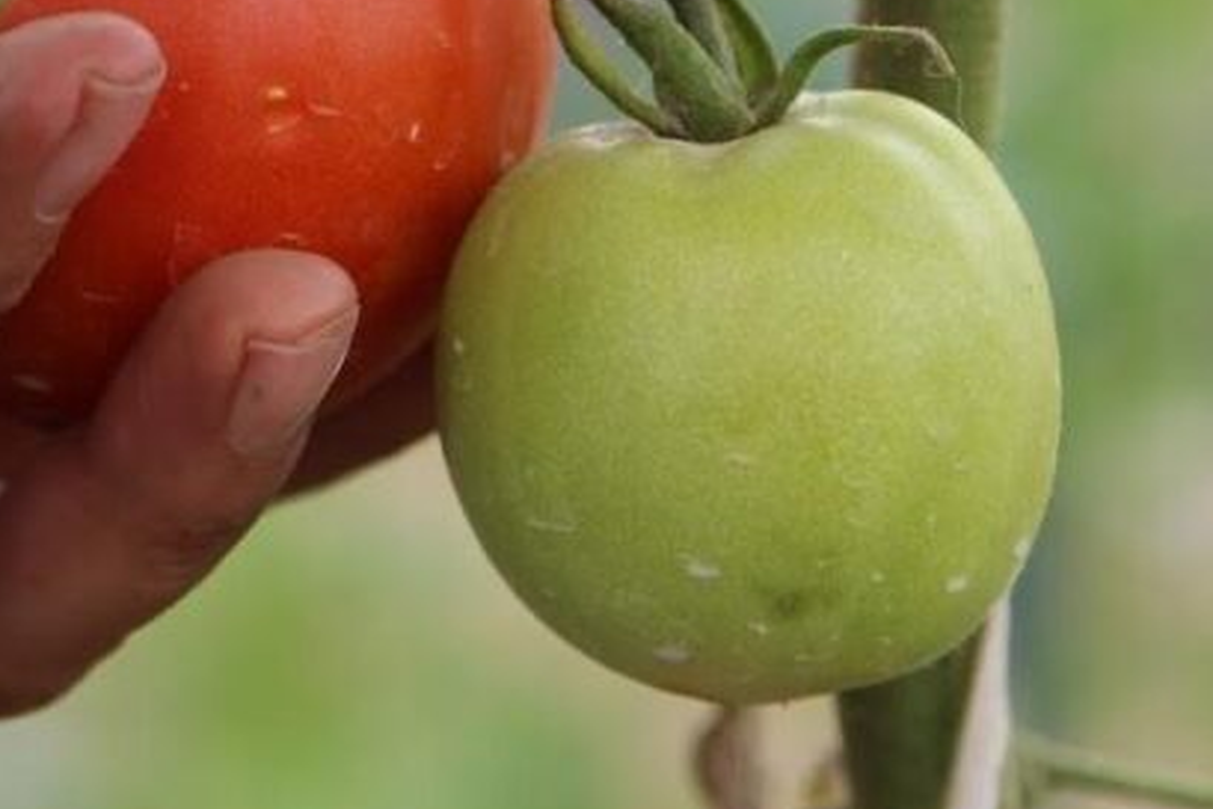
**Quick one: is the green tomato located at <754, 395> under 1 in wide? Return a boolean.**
false

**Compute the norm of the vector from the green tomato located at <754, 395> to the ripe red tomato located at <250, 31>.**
Straight-line distance, the green tomato located at <754, 395> to the ripe red tomato located at <250, 31>: 2.5 in.

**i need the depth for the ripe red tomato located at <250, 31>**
The distance between the lens and the ripe red tomato located at <250, 31> is 20.5 in.

